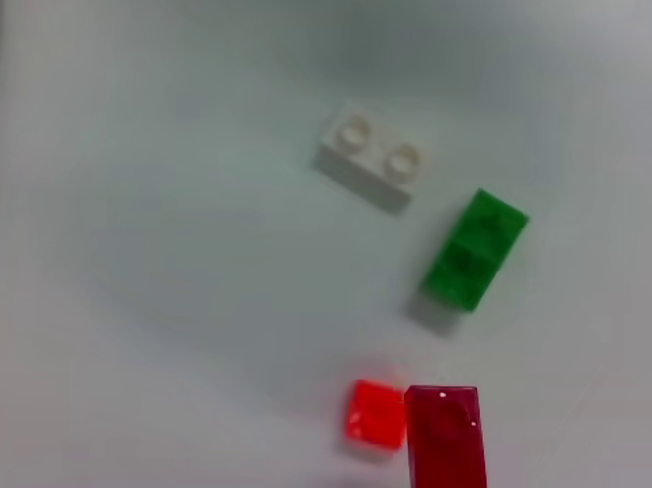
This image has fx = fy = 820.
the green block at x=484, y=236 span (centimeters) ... 3
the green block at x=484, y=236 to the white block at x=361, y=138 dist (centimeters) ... 4
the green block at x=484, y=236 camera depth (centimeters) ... 23
